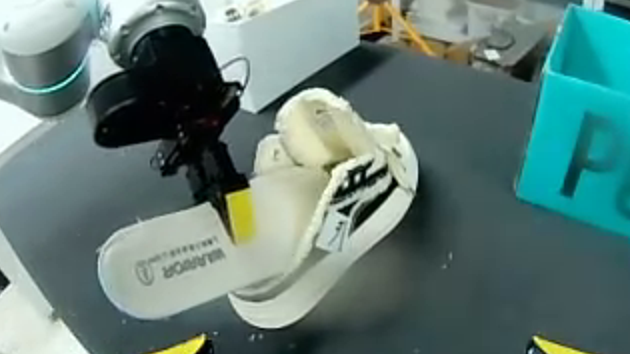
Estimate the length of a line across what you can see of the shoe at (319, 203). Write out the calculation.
True size ≈ 19.1 cm
Opposite edges: (258, 327), (361, 120)
Apparent size = sqrt((361 - 258)^2 + (327 - 120)^2) = 231 px
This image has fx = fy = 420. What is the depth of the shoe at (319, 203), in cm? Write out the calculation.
Depth = focal length * true size / apparent size = 420 * 19.1 / 231 = 34.7 cm
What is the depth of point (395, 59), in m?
0.721
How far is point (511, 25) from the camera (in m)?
2.010
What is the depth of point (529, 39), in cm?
185.2
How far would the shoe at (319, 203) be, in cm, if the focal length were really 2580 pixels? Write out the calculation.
Depth = focal length * true size / apparent size = 2580 * 19.1 / 231 = 213.3 cm
